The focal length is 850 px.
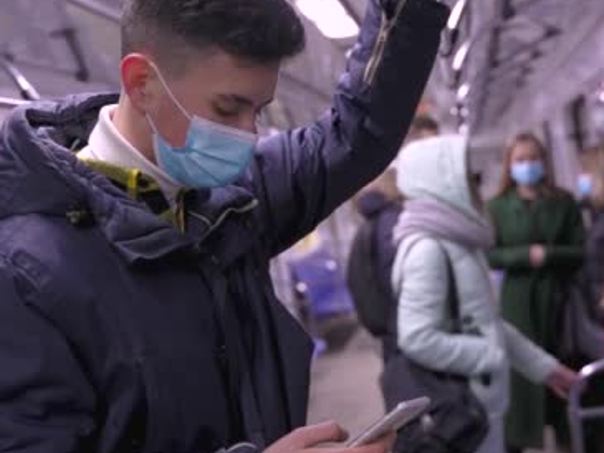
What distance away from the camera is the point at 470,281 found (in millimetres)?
2680

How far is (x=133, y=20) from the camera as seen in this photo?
1272 mm

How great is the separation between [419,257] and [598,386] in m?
2.13

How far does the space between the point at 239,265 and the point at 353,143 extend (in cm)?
36

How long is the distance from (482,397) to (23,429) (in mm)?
1871

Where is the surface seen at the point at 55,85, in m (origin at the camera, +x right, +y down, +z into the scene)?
(-1.18, -0.68, 4.06)

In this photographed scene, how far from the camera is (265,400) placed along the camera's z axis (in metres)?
1.29

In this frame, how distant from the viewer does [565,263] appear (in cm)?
425

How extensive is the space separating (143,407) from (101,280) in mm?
180

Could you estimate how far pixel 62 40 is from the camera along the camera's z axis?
365 cm

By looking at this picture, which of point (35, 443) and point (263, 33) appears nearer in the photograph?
point (35, 443)

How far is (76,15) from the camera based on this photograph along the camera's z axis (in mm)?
3354

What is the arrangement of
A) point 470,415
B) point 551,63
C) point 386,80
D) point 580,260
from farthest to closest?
point 551,63 > point 580,260 > point 470,415 > point 386,80

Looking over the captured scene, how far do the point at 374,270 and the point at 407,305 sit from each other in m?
0.66

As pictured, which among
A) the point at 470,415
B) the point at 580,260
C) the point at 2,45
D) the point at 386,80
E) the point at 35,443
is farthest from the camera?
the point at 580,260

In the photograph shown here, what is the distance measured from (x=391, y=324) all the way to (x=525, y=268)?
169cm

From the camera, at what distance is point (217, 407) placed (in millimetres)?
1218

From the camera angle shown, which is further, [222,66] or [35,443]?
[222,66]

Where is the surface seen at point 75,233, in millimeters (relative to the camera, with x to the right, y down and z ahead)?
(-312, 10, 1170)

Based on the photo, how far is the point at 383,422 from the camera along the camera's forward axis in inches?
47.0

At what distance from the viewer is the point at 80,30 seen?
3573 millimetres

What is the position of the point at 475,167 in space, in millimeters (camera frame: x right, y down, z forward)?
(592, -200, 2891)

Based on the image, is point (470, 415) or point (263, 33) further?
point (470, 415)
